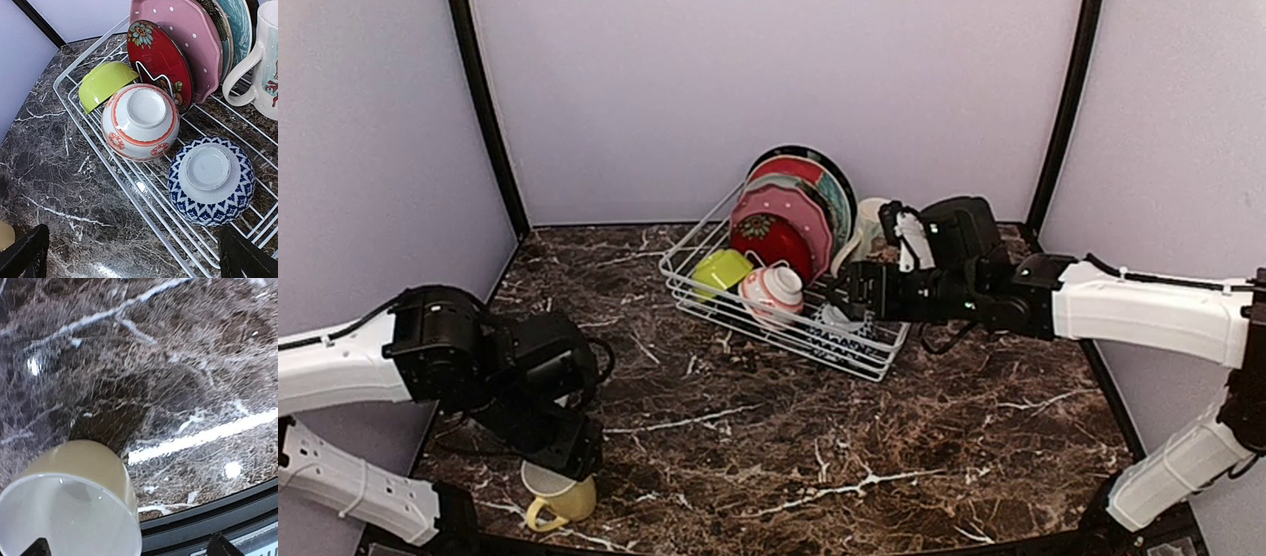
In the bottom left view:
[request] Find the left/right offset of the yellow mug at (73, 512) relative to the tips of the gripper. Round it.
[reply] left 2 in
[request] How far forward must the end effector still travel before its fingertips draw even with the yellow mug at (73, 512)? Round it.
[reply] approx. 3 in
